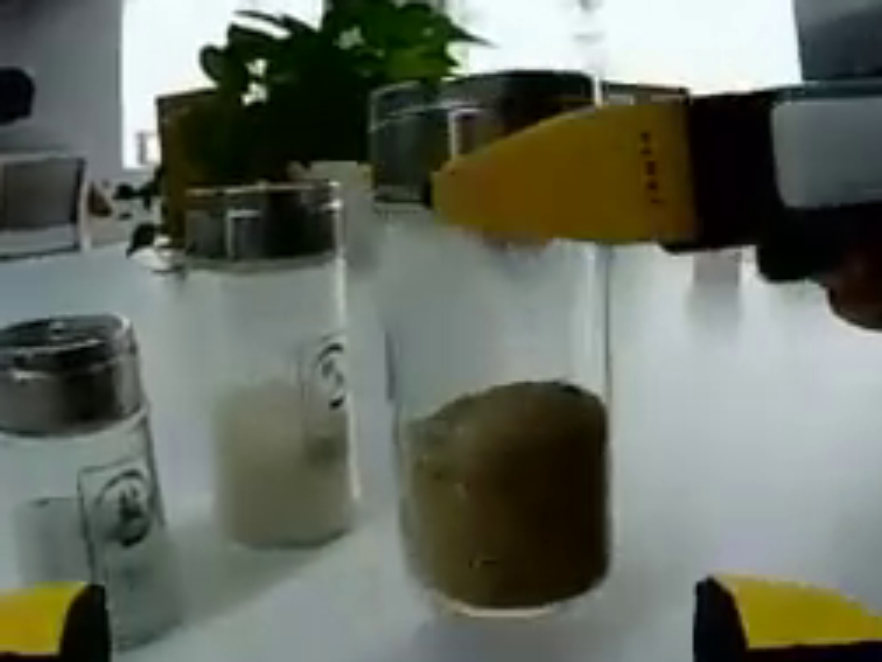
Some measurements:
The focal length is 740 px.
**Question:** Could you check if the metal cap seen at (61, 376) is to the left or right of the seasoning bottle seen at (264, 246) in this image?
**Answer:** left

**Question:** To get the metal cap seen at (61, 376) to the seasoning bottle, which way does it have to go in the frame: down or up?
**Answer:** up

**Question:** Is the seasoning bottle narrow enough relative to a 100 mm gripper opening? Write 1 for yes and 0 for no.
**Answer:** 1

